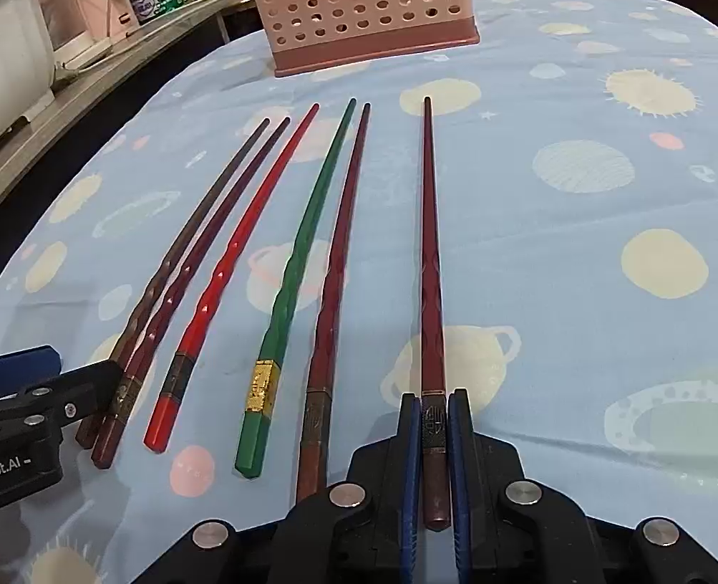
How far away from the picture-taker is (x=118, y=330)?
7.69 inches

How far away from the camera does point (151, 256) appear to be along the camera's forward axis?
0.227 m

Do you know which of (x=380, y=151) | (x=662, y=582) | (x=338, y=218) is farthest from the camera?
(x=380, y=151)

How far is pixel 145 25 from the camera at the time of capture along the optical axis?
66.8 centimetres

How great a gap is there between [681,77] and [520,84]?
0.126 meters

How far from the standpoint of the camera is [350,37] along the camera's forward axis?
0.332 m

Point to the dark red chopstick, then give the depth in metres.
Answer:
(431, 263), 0.163 metres

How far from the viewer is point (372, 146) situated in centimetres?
23.6

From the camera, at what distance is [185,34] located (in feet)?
1.840

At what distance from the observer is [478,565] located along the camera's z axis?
0.061 m

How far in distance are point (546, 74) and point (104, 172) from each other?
14.51 inches

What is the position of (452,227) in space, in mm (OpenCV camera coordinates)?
(38, -27, 178)

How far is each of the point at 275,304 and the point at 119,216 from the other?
7.12 inches

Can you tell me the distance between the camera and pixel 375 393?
13.7cm

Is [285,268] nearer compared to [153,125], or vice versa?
[285,268]

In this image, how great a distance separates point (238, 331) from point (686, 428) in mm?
161

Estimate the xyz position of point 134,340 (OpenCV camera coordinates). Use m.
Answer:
(-0.104, 0.021, 0.185)

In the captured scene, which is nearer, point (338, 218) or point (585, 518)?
point (585, 518)
